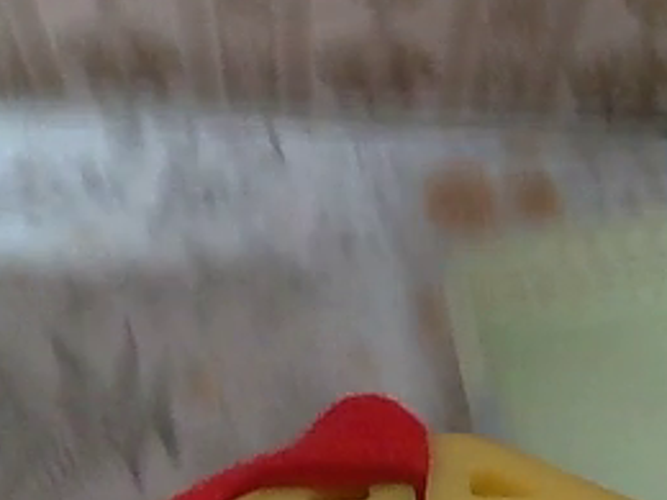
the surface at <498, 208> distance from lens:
54.0 cm
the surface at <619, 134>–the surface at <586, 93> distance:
3.0 cm
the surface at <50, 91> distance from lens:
58.4 cm
